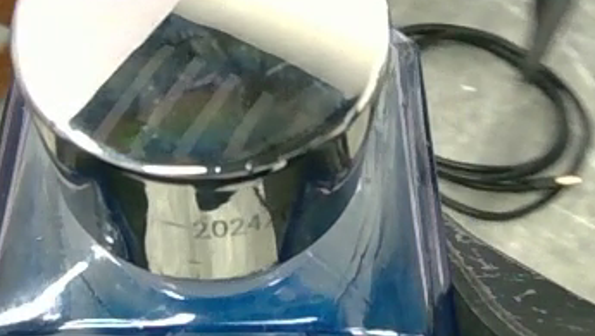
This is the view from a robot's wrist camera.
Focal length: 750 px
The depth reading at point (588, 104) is fifty-five centimetres.
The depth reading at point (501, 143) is fifty-two centimetres.
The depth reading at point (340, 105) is eight centimetres.
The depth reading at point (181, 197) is eight centimetres.
